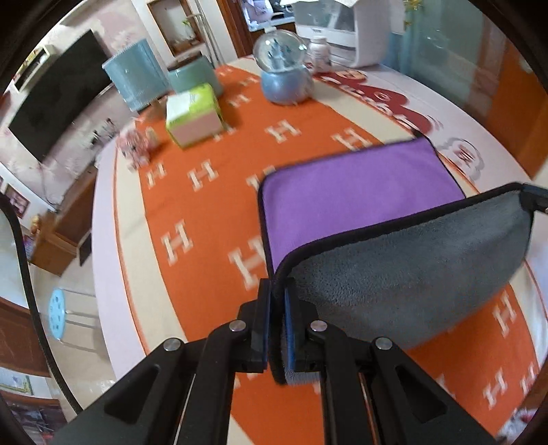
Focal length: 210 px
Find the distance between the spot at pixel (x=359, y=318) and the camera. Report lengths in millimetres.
117
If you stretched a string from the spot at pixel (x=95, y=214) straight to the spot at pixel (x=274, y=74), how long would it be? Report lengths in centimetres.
49.2
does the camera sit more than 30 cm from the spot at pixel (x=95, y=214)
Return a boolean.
true
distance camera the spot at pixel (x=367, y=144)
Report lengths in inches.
11.1
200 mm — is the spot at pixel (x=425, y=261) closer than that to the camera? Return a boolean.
true
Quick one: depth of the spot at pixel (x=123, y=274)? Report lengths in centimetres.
27.3
